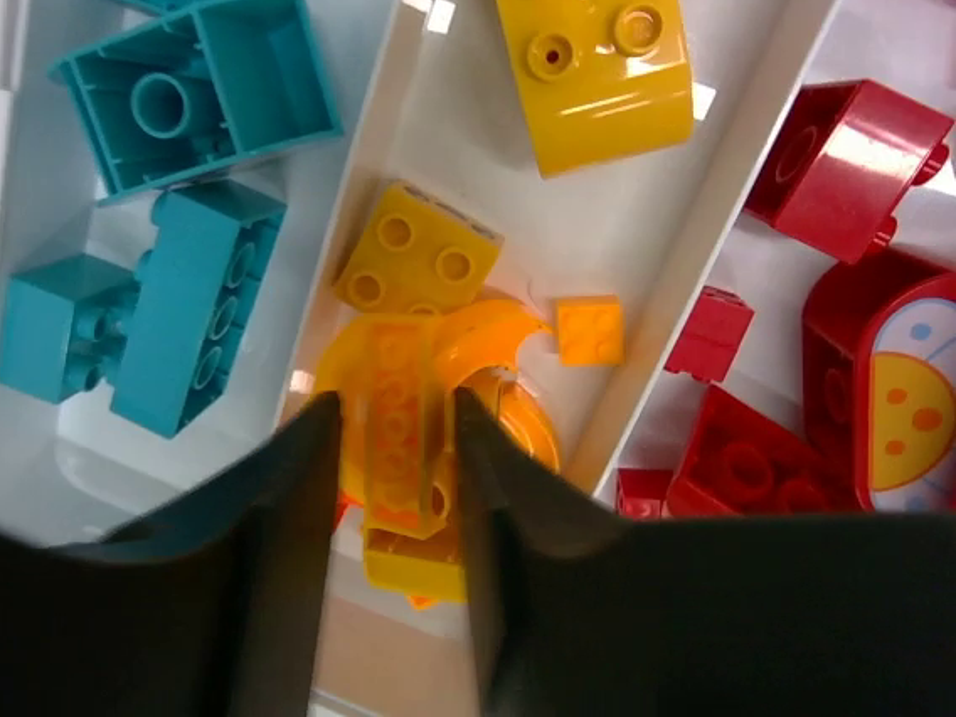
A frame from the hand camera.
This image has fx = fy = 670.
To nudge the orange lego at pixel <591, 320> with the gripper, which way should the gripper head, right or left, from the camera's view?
Right
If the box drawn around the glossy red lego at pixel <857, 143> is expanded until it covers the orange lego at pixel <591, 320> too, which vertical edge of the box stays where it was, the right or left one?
Right
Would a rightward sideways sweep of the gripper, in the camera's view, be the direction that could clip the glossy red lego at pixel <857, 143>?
Yes
